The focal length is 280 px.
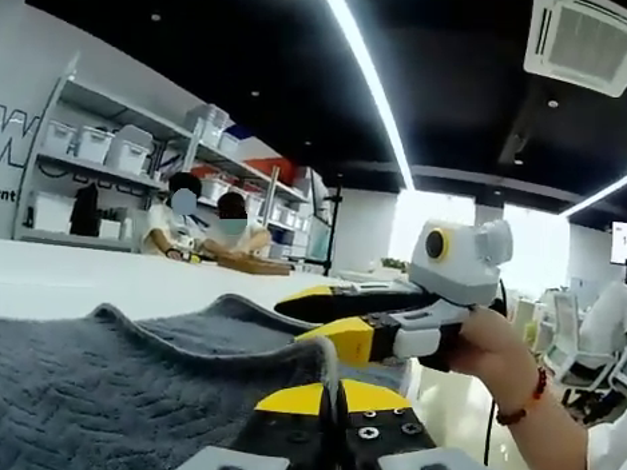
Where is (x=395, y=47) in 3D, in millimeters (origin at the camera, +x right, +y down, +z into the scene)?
(740, -1813, 2186)

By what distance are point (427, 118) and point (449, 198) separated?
249.5 cm

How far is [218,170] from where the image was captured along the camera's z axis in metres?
3.569

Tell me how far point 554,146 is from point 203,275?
14.223 feet

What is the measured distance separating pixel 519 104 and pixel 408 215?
11.155 feet

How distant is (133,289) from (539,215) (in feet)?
21.284

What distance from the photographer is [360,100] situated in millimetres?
3125

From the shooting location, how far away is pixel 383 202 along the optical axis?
226.46 inches

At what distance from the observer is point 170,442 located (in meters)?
0.120

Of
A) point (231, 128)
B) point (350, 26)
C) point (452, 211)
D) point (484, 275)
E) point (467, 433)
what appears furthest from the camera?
point (452, 211)

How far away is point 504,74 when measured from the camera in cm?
197.4

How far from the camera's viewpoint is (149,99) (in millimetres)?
2457

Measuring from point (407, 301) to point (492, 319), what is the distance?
3.12 inches

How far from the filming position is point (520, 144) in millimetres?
3032

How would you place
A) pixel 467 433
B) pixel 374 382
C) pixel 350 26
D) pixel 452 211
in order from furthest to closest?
1. pixel 452 211
2. pixel 350 26
3. pixel 467 433
4. pixel 374 382

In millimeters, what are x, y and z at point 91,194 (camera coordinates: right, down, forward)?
(-1933, -397, 1883)

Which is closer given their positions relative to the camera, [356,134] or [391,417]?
[391,417]

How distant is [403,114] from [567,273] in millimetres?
4691

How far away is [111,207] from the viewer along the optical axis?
234.5 centimetres

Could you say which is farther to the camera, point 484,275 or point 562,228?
point 562,228

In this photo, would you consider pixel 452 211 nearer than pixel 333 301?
No

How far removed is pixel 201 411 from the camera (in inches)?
6.44

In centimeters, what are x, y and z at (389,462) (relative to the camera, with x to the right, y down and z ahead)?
(1.7, 5.3, 4.8)
